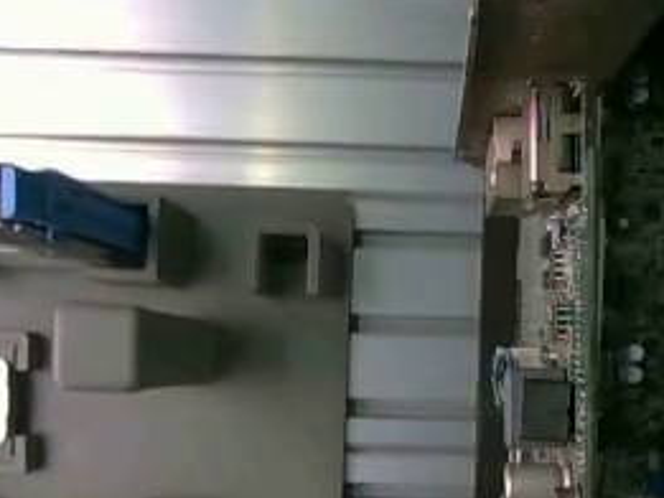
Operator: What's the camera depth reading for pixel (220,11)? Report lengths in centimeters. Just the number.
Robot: 49.9
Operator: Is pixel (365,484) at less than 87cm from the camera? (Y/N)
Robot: Y
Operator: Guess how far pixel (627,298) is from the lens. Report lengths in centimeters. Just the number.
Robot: 44.2
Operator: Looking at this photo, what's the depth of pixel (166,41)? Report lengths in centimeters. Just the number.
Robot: 50.1
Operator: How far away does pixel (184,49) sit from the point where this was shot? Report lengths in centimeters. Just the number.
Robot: 49.9
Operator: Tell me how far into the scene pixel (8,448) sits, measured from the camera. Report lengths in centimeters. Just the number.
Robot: 47.0
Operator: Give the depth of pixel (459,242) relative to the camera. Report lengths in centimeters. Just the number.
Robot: 47.3
